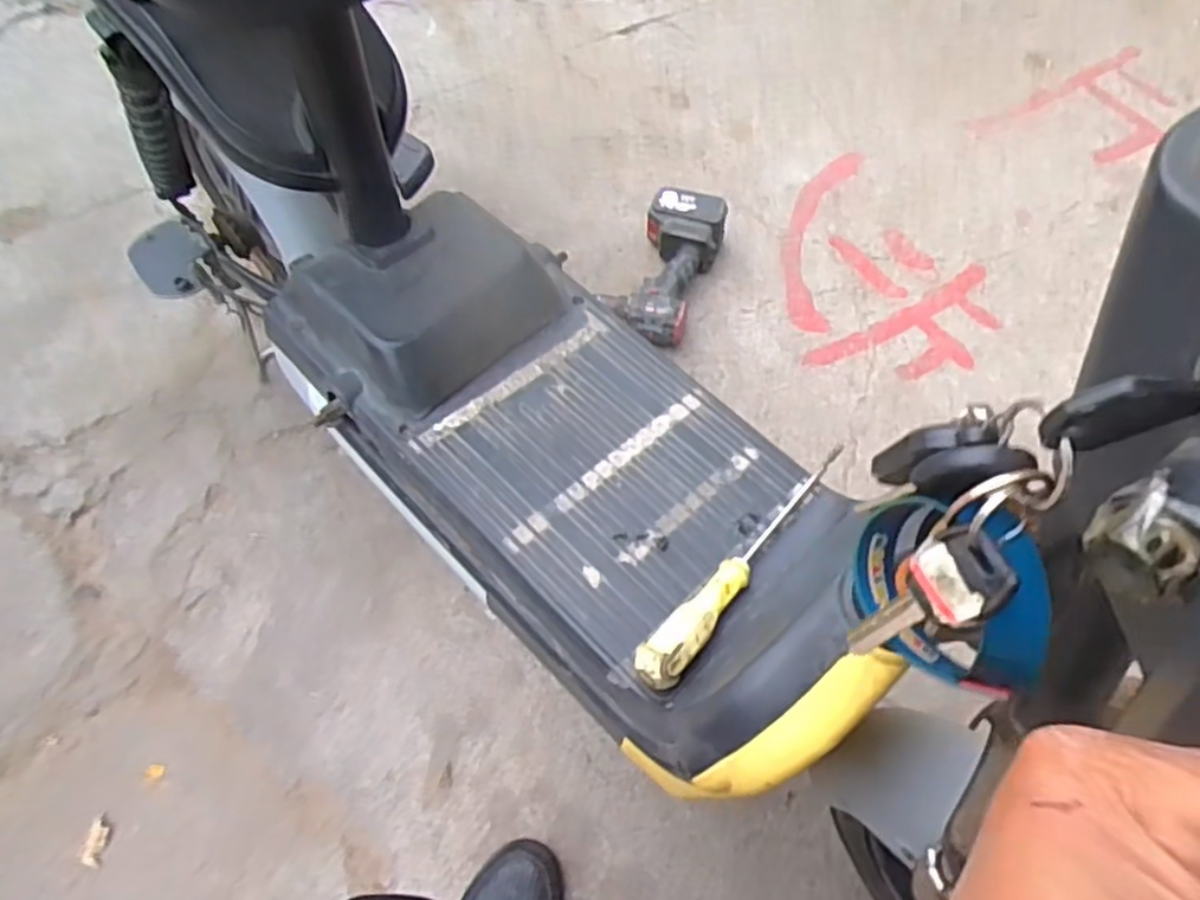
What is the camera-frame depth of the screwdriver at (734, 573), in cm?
56.2
